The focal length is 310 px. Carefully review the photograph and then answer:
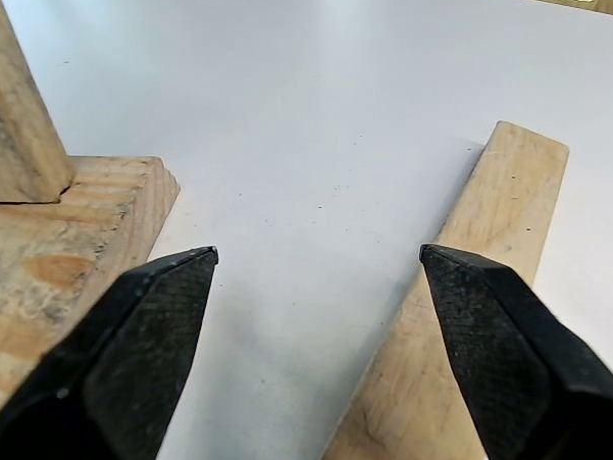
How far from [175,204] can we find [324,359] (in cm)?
11.3

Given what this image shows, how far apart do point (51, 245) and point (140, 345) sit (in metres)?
0.105

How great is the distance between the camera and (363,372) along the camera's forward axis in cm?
11.2

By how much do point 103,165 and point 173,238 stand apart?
54 mm

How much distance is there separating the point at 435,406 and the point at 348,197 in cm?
10.4

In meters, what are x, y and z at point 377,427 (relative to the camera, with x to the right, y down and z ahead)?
(0.022, 0.061, 0.092)

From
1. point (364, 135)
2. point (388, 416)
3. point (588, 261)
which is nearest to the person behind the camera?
point (388, 416)

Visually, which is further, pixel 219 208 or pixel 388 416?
pixel 219 208

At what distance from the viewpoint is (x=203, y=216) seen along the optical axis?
16.2cm

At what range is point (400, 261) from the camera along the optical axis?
141mm

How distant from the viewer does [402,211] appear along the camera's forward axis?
0.158 m

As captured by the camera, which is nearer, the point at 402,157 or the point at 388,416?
the point at 388,416

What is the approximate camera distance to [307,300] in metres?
0.131

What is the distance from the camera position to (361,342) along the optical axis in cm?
11.9

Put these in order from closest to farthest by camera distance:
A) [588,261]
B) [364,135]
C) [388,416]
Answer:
1. [388,416]
2. [588,261]
3. [364,135]

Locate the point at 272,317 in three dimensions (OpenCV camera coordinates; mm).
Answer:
(-14, 36, 127)

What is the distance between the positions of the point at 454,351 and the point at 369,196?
0.101m

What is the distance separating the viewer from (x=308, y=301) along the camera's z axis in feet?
0.428

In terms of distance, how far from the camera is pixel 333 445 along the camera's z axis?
0.090m

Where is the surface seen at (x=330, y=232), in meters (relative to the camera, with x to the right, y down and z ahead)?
(0.012, 0.001, 0.153)

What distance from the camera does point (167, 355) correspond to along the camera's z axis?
2.75 inches

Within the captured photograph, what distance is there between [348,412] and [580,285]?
116mm
